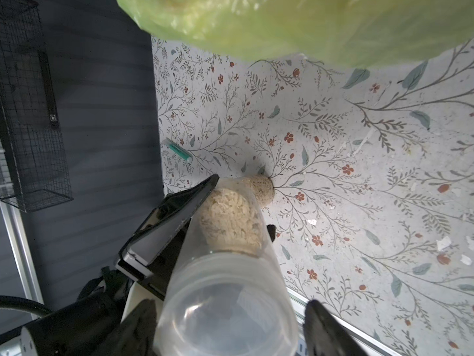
(1) How far does the yellow-green bag at pixel (x=351, y=30) lie from the point of view of this shot? Round it.
Solution: The estimated depth of the yellow-green bag at pixel (x=351, y=30) from the camera is 7 centimetres.
(2) Work out how much the end effector should move sideways and vertically to point at the yellow-green bag at pixel (x=351, y=30). Round it.
Solution: Getting the TCP in line with the yellow-green bag at pixel (x=351, y=30) takes 4 centimetres to the right and 10 centimetres up.
